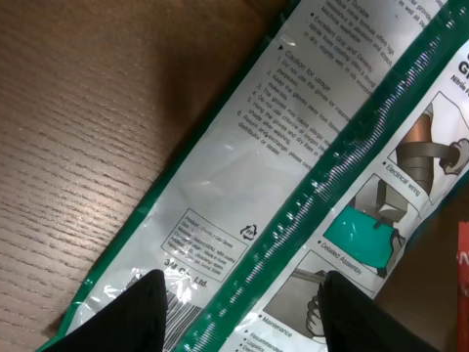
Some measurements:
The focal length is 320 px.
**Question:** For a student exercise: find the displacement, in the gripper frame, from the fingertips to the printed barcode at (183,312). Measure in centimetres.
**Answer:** 2.8 cm left, 5.3 cm down, 3.6 cm forward.

